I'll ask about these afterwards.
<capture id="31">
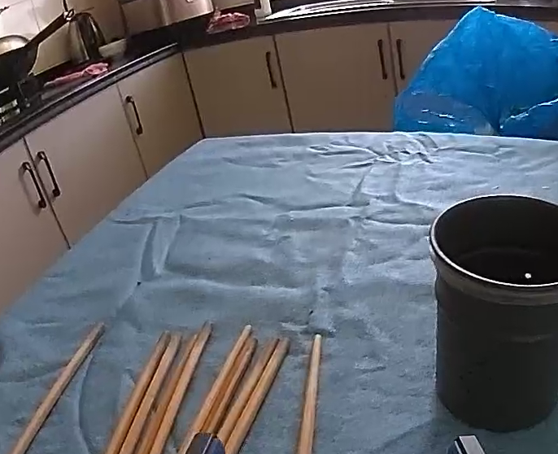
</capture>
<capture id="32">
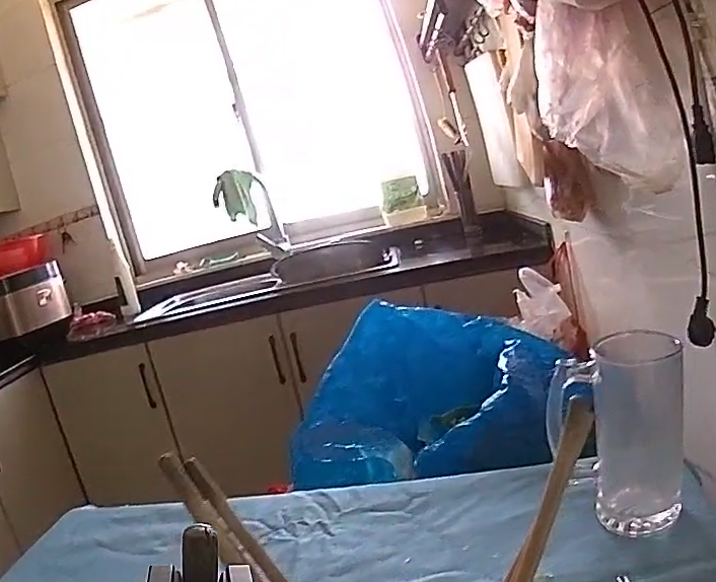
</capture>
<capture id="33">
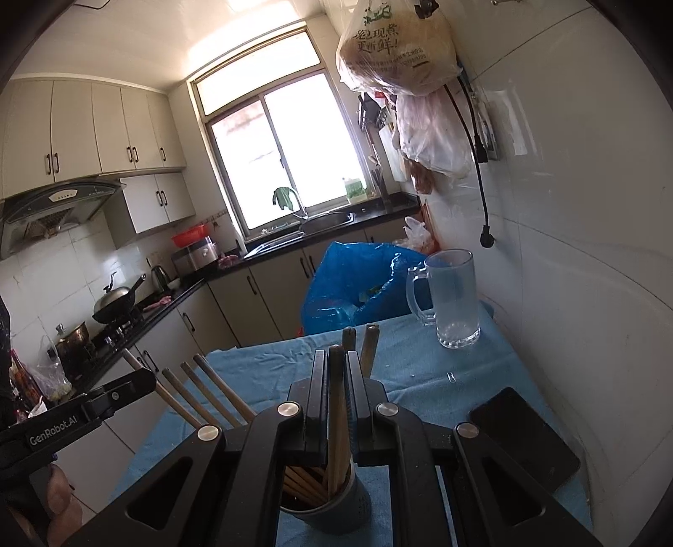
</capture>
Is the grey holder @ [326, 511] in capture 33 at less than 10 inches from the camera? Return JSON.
{"result": true}
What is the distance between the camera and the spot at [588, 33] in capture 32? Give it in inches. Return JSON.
{"result_in": 26.3}
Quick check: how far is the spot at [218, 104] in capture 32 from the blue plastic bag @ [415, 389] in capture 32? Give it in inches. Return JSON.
{"result_in": 62.3}
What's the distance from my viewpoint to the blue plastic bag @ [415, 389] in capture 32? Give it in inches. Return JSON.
{"result_in": 34.9}
